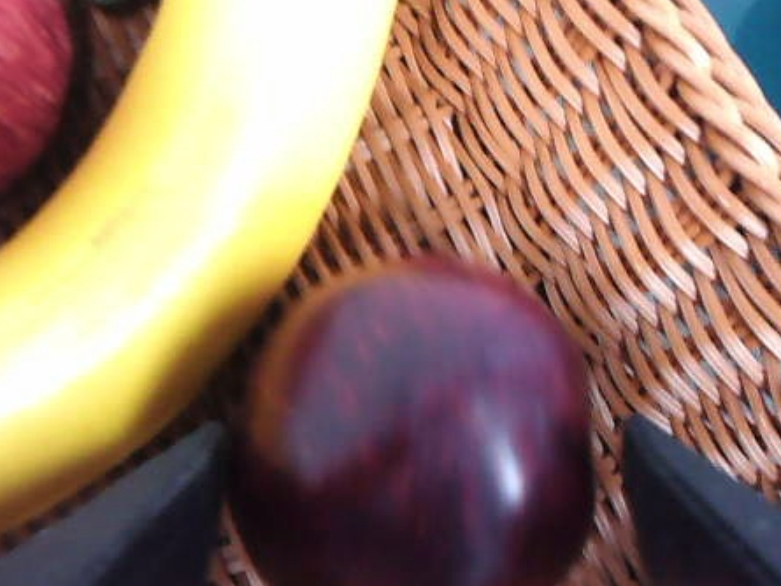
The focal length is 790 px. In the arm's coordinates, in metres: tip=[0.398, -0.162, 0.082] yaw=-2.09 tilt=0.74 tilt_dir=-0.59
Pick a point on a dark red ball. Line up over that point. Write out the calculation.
Dark red ball: pixel (411, 476)
Going straight down, the gripper lands at: (433, 441)
Offset right in the image ≈ -0.003 m
Offset up in the image ≈ -0.006 m
Image right, in the arm's axes = (cos(yaw), sin(yaw)) = (cos(-2.09), sin(-2.09)) = (-0.496, -0.868)
Image up, in the arm's axes = (-sin(yaw), cos(yaw)) = (0.868, -0.496)
Move = offset right × image right + offset up × image up = -0.003 × (-0.496, -0.868) + (-0.006) × (0.868, -0.496) = (-0.004, 0.006) m
Target = tip + move = (0.398, -0.162) + (-0.004, 0.006) = (0.394, -0.156) m
Distance to move = √((-0.004)² + 0.006²) = 0.007 m
Lined up already (within 0.02 m)? 0.007 < 0.02, so yes
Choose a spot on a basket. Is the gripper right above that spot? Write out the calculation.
Basket: pixel (573, 134)
Going straight down, the gripper lands at: (433, 441)
Offset right in the image ≈ 0.030 m
Offset up in the image ≈ 0.062 m
Image right, in the arm's axes = (cos(yaw), sin(yaw)) = (cos(-2.09), sin(-2.09)) = (-0.496, -0.868)
Image up, in the arm's axes = (-sin(yaw), cos(yaw)) = (0.868, -0.496)
Move = offset right × image right + offset up × image up = 0.030 × (-0.496, -0.868) + 0.062 × (0.868, -0.496) = (0.039, -0.057) m
Target = tip + move = (0.398, -0.162) + (0.039, -0.057) = (0.437, -0.219) m
Distance to move = √(0.039² + (-0.057)²) = 0.069 m
Lined up (within 0.02 m)? 0.069 ≥ 0.02, so no
